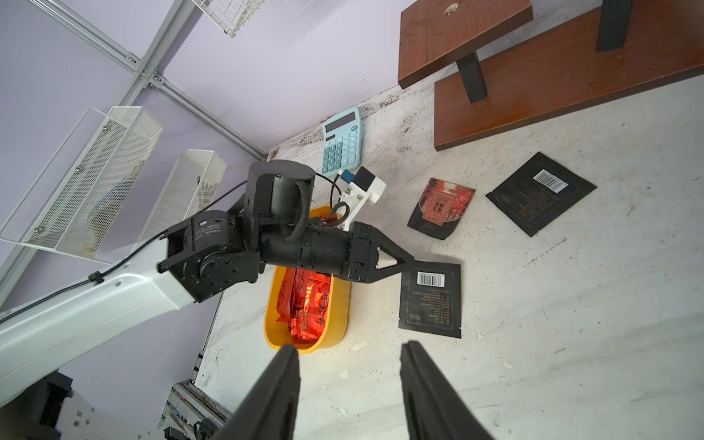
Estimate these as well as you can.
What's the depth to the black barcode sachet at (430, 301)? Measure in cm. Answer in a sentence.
I'd say 35.5 centimeters.
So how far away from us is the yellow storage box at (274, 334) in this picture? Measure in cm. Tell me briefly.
Roughly 45.1 centimeters from the viewpoint.
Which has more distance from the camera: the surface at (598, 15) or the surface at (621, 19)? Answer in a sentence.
I think the surface at (598, 15).
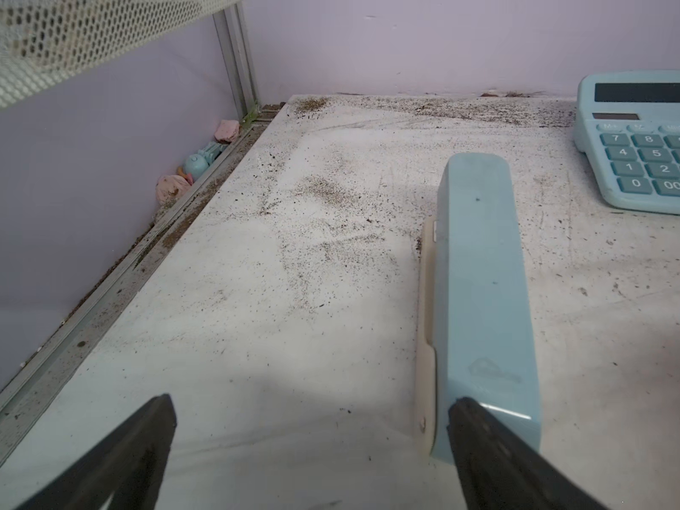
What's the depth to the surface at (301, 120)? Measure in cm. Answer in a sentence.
I'd say 37.3 centimeters.
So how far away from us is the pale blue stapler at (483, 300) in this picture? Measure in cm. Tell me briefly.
Roughly 12.6 centimeters from the viewpoint.
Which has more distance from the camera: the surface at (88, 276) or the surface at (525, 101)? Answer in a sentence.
I think the surface at (525, 101).
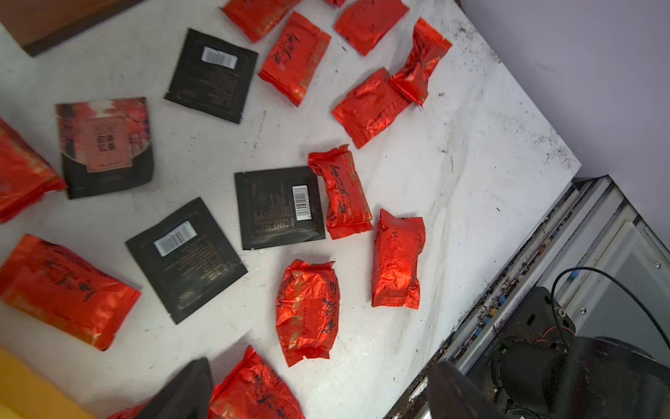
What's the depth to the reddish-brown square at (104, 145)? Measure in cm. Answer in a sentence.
I'd say 26.4 centimeters.
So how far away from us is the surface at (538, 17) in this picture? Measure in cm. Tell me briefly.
Roughly 38.7 centimeters from the viewpoint.
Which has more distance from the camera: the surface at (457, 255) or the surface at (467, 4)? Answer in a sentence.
I think the surface at (467, 4).
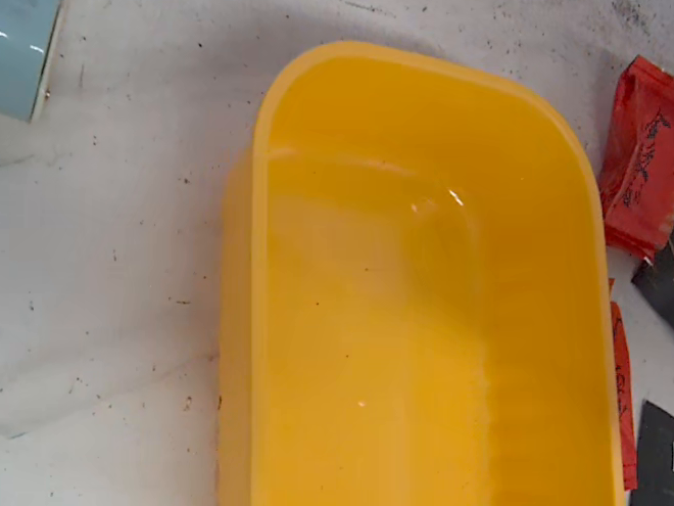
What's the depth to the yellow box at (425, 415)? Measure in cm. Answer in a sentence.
I'd say 32.9 centimeters.
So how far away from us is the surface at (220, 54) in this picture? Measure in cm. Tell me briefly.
Roughly 32.0 centimeters from the viewpoint.
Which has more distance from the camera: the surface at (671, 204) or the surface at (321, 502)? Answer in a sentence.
I think the surface at (671, 204).
